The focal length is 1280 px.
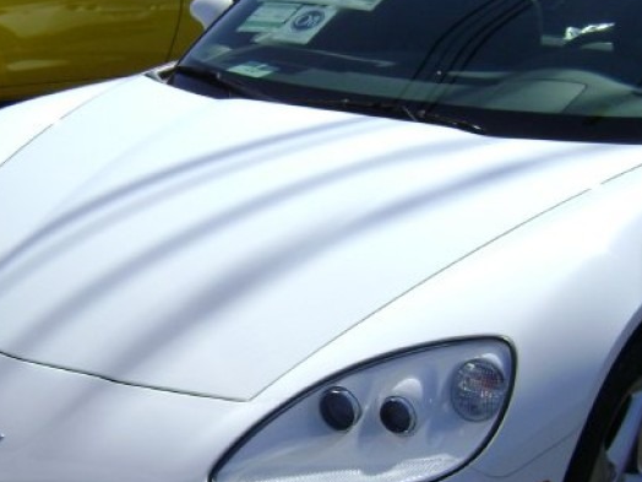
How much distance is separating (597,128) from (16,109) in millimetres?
1476

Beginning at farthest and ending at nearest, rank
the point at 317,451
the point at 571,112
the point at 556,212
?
1. the point at 571,112
2. the point at 556,212
3. the point at 317,451

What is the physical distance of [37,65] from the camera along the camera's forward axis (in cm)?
728

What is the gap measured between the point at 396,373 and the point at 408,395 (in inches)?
1.9

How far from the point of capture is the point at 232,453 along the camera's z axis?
1954 mm

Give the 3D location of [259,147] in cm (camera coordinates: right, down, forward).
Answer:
(-14, -20, 284)

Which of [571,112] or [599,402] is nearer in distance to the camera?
[599,402]

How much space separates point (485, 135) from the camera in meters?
2.85

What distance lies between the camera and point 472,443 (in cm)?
197

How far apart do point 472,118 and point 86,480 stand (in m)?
1.39

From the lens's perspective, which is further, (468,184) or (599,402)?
(468,184)

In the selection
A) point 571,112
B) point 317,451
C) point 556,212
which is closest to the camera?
point 317,451

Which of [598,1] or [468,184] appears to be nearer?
[468,184]

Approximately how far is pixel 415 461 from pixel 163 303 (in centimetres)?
57

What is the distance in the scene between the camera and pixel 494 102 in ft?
9.83

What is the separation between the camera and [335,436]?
1.99 meters

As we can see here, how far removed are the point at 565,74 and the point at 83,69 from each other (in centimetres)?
473

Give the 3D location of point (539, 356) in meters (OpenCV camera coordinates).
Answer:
(0.36, 0.19, 2.09)

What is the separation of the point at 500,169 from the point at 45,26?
200 inches

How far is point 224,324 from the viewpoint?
7.13 ft

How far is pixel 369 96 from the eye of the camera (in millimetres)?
3105

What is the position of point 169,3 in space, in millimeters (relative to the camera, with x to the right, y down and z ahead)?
(-858, -1343, 7341)

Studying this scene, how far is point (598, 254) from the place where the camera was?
232 cm
